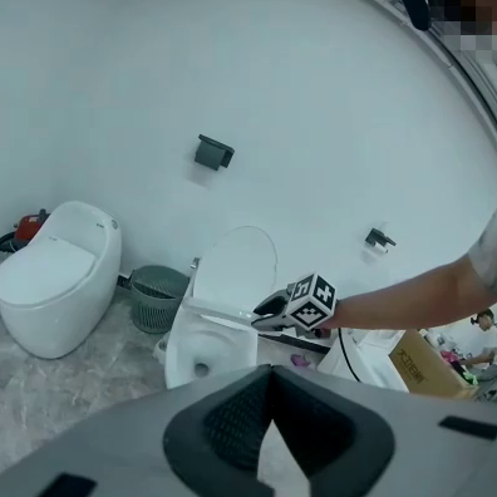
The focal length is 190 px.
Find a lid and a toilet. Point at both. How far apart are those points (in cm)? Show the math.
Lid: pixel (235, 274), depth ≈ 85.9 cm
Toilet: pixel (212, 336), depth ≈ 84.7 cm
Gap in the image plane ≈ 31.9 cm
Depth gap = 85.9 - 84.7 = 1.2 cm
Total distance = sqrt(gap in the image plane^2 + depth gap^2) = sqrt(31.9^2 + 1.2^2) = 31.9 cm
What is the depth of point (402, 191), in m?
1.096
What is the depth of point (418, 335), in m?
1.393
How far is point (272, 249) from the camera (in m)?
0.862
